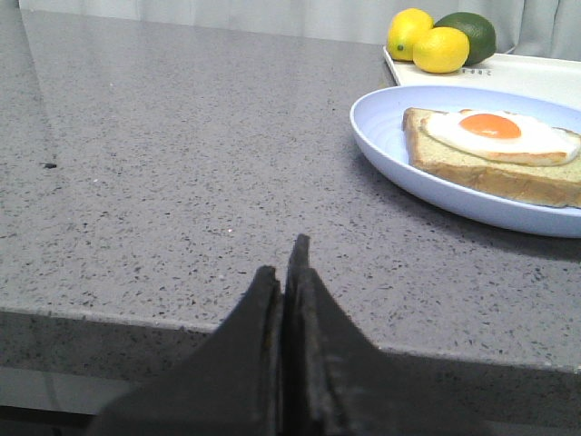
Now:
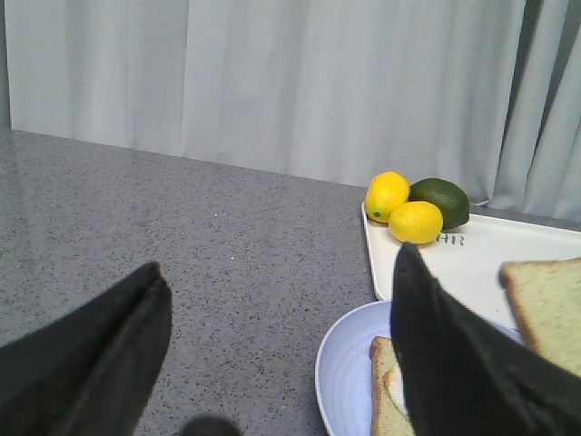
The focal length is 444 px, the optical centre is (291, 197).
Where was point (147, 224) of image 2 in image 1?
[165, 62]
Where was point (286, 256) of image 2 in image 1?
[309, 81]
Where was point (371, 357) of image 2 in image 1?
[405, 125]
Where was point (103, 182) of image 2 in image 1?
[116, 39]
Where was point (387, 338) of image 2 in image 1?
[419, 108]
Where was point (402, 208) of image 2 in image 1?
[427, 33]
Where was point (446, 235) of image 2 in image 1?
[472, 70]
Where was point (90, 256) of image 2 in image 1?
[112, 78]
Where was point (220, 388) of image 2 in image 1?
[254, 147]
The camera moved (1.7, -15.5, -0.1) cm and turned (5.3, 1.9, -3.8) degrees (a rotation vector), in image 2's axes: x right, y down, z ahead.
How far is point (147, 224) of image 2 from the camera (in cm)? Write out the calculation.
In image 1: (165, 62)
Lens distortion: small
Without the rotation = (165, 62) rotated by (-5.3, -1.9, 3.8) degrees = (160, 96)
Shift in y = 96 − 224 = -128 px
Pixels from centre = 96 − 197 = -101 px
Depth = (focal length × move down − pixels from centre × move ahead) / shift = (444 × (-15.5) − (-101) × (-0.1)) / (-128) = (-6882 − 10.1) / (-128) = -6892.1 / (-128) = 53.8 cm
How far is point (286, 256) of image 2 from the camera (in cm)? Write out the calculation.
In image 1: (309, 81)
Lens distortion: small
Without the rotation = (309, 81) rotated by (-5.3, -1.9, 3.8) degrees = (300, 125)
Shift in y = 125 − 256 = -131 px
Pixels from centre = 125 − 197 = -72 px
Depth = (focal length × move down − pixels from centre × move ahead) / shift = (444 × (-15.5) − (-72) × (-0.1)) / (-131) = (-6882 − 7.2) / (-131) = -6889.2 / (-131) = 52.6 cm
